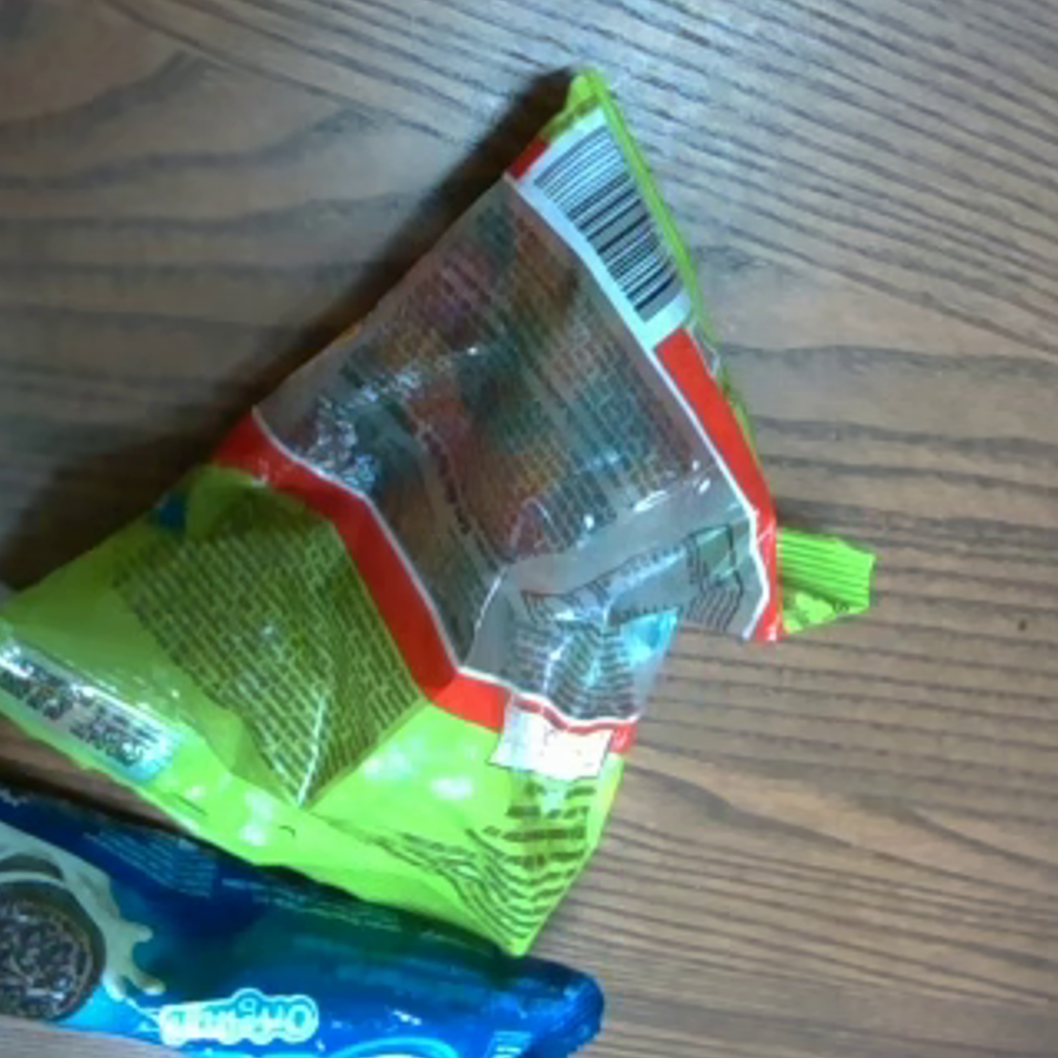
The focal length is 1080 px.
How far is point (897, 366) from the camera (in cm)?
24.1
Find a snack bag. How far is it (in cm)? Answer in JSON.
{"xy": [343, 655], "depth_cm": 20.1}
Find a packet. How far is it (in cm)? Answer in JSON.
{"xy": [137, 936], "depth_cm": 21.9}
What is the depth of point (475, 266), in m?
0.191
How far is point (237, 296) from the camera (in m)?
0.212
